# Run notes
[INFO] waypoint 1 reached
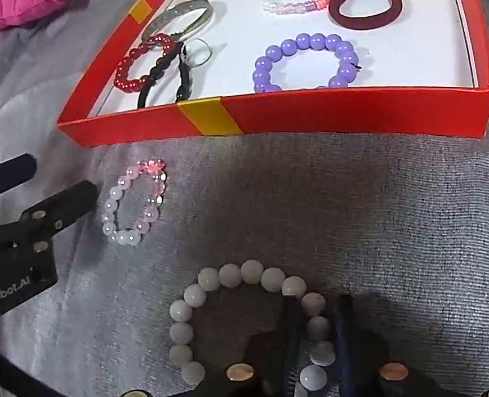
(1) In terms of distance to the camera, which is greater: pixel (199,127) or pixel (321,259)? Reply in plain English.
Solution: For pixel (199,127) versus pixel (321,259), the deeper object is pixel (199,127).
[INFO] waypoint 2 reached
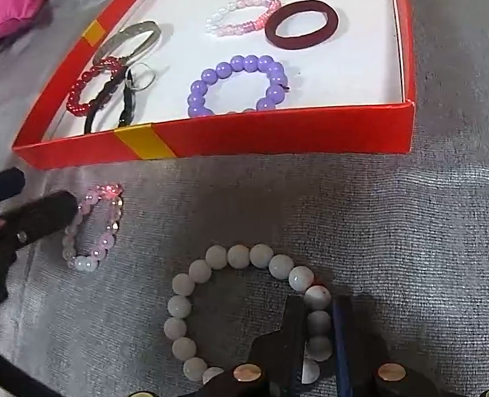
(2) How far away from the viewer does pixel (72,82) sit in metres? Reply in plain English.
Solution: In this image, the depth of pixel (72,82) is roughly 0.272 m.
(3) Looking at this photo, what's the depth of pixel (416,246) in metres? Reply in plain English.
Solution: From the lens, pixel (416,246) is about 0.120 m away.
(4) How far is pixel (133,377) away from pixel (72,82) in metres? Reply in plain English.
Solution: The distance of pixel (133,377) from pixel (72,82) is about 0.250 m.
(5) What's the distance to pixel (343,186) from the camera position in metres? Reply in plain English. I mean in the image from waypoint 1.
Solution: The depth at pixel (343,186) is 0.142 m.
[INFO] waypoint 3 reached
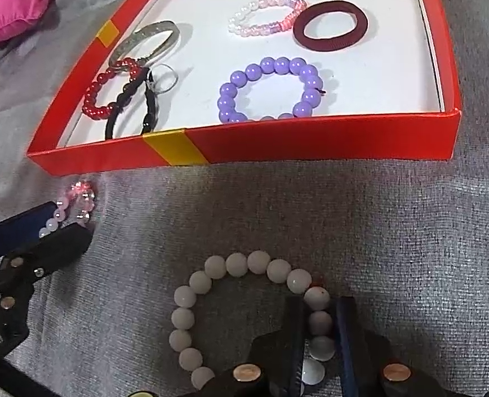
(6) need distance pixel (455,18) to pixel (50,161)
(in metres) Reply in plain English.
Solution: The 3D distance between pixel (455,18) and pixel (50,161) comes to 0.294 m.
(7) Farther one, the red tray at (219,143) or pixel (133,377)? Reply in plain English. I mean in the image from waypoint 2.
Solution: Of the two, the red tray at (219,143) and pixel (133,377), the farther is the red tray at (219,143).
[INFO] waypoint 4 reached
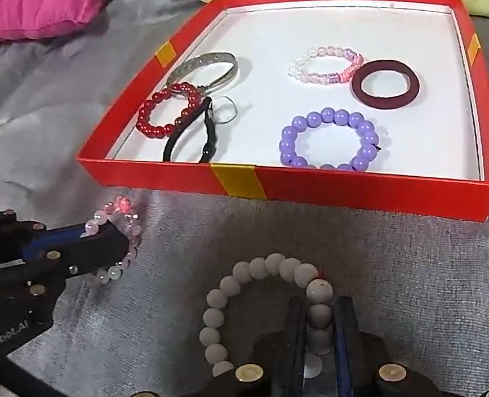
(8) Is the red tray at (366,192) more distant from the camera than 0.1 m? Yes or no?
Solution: yes
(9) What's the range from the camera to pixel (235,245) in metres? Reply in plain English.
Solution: The estimated depth of pixel (235,245) from the camera is 0.181 m.
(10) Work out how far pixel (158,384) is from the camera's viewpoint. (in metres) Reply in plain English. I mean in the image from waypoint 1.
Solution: Measured from the camera, pixel (158,384) is 0.135 m away.
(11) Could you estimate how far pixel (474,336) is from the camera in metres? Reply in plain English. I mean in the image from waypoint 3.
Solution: The depth of pixel (474,336) is 0.097 m.
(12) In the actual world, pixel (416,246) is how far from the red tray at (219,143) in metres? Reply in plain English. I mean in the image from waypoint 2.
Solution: A string stretched from pixel (416,246) to the red tray at (219,143) would measure 0.100 m.
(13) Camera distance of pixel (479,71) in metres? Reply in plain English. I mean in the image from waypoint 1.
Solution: Pixel (479,71) has a depth from the camera of 0.124 m.
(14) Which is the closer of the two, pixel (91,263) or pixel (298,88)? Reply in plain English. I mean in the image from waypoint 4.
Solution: Comparing how far pixel (91,263) and pixel (298,88) are from the camera, the nearer is pixel (91,263).
